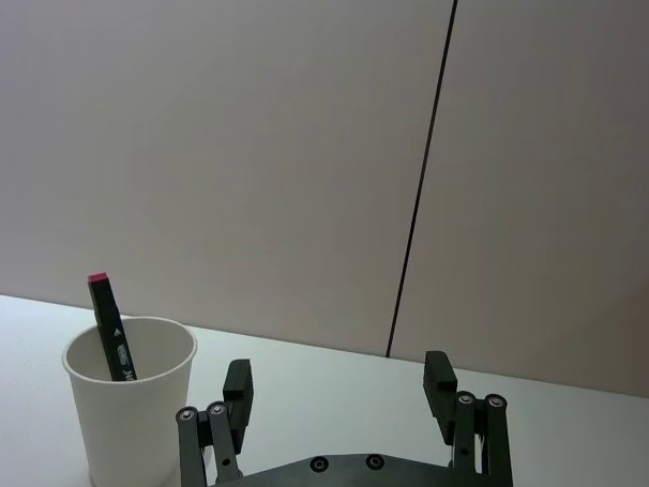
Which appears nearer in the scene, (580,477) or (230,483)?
(230,483)

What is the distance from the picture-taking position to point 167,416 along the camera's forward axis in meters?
0.30

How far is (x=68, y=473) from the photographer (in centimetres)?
32.9

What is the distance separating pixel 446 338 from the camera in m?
0.52

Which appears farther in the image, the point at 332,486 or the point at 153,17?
the point at 153,17

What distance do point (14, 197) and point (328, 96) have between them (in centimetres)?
40.6

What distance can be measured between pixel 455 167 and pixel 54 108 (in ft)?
1.51

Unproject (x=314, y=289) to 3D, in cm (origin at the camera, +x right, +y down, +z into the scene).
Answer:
(-1.2, 5.7, 52.0)

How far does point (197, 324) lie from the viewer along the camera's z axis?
1.810 ft

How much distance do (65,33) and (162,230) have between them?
235 millimetres

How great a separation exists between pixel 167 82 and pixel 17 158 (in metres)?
0.21

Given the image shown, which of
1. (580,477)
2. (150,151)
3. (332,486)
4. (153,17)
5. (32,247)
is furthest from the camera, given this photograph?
(32,247)

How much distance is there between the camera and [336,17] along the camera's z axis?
0.43 m

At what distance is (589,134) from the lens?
430 mm

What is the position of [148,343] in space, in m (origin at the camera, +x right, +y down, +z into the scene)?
(-0.144, 0.081, 0.344)

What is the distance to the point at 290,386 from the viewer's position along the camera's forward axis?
1.512 ft

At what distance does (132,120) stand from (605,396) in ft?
2.13

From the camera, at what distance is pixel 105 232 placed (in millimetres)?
525

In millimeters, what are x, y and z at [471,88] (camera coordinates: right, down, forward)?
(152, -160, 432)

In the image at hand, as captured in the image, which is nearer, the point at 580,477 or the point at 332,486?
the point at 332,486

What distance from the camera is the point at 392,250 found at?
49.4 centimetres

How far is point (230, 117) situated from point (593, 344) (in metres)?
0.50

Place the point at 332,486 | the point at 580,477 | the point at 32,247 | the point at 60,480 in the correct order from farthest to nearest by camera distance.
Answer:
the point at 32,247 > the point at 580,477 > the point at 60,480 > the point at 332,486
